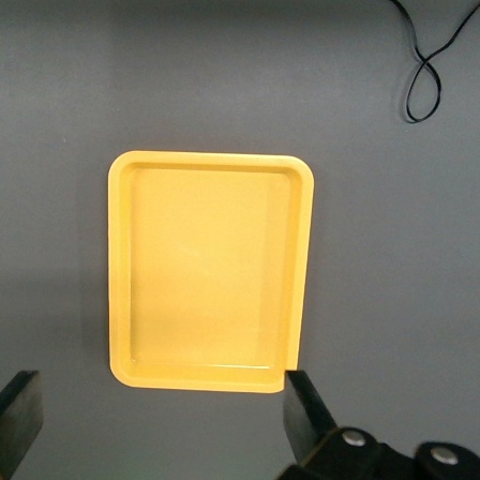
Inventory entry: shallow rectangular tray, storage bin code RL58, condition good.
Tell me if the yellow tray near (211, 271) would slide into a 52 centimetres opening without touching the sides. True or false?
=> True
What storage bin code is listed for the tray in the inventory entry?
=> The storage bin code listed is RL58.
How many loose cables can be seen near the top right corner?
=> Just one
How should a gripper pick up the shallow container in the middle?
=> Grip it gently by its raised rim and keep it level as you lift.
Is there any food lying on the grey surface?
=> No, there is no food on the grey surface.
Quick one: depth of the yellow tray near (211, 271)?
=> 58.3 centimetres
